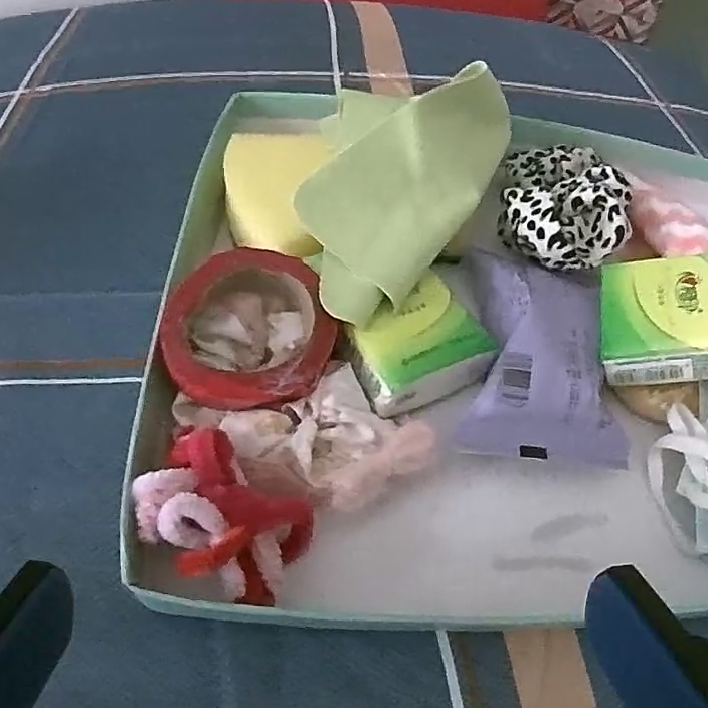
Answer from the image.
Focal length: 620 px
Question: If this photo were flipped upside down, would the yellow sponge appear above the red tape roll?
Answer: no

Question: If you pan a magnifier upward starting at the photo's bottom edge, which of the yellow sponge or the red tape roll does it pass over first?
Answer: the red tape roll

